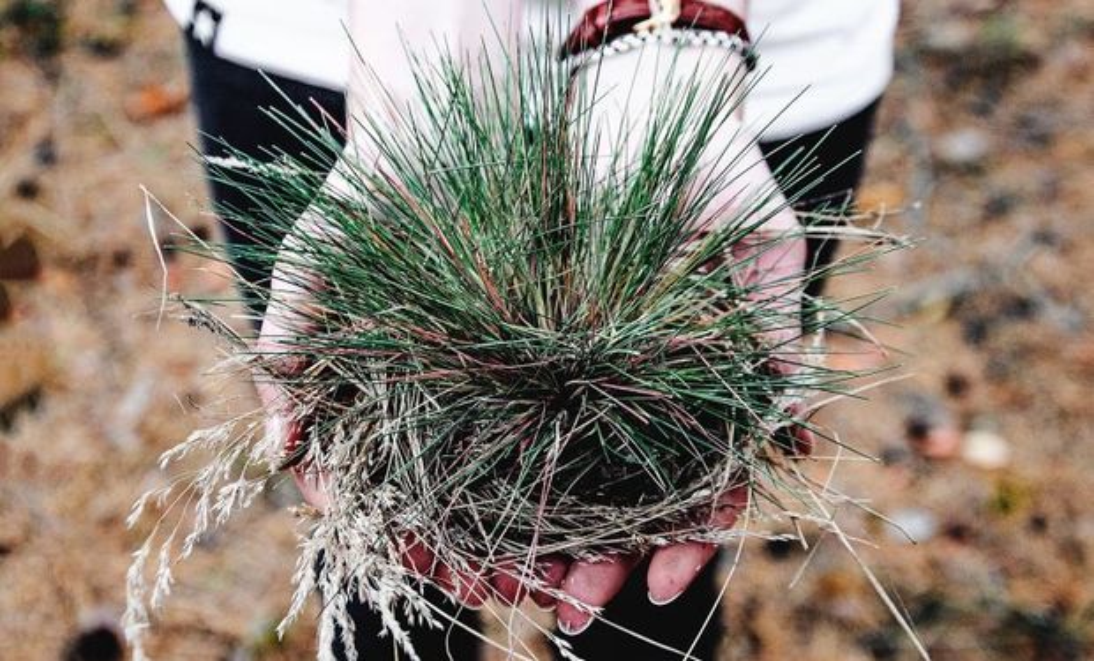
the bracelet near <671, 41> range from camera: 583 mm.
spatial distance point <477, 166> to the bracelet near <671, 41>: 98 mm.
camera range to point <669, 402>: 527 mm.
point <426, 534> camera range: 524 mm.
